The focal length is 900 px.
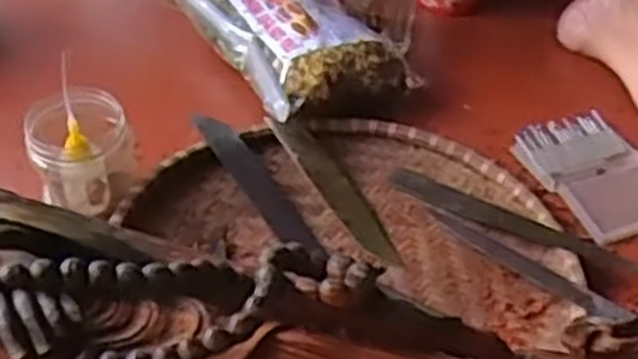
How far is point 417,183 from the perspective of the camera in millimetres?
748

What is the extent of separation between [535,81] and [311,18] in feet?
0.77

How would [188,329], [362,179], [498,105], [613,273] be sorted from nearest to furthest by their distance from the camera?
[188,329] → [613,273] → [362,179] → [498,105]

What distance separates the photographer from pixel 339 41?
78.6 centimetres

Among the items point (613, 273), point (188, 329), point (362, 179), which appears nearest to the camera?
point (188, 329)

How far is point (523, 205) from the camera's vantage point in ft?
2.36

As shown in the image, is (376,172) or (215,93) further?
(215,93)

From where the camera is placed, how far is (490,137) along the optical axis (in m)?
0.82

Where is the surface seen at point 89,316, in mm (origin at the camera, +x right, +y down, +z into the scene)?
(-82, 49, 323)

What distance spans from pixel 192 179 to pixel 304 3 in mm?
208

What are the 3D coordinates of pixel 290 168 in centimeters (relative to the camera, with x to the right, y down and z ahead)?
(-2.4, -0.9, 75.4)

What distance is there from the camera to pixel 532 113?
840mm

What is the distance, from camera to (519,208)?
721 mm

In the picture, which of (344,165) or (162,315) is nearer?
(162,315)

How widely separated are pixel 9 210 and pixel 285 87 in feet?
1.48

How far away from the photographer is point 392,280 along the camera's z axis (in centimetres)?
66.6

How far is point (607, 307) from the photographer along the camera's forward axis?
0.62 metres

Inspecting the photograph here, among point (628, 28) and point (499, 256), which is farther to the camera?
point (628, 28)

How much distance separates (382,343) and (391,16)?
0.57 m

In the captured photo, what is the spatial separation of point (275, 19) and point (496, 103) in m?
0.22

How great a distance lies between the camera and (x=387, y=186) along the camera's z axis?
746mm

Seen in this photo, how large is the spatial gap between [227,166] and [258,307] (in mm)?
438

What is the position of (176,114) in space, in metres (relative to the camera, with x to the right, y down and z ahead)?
(-0.137, -0.062, 0.873)
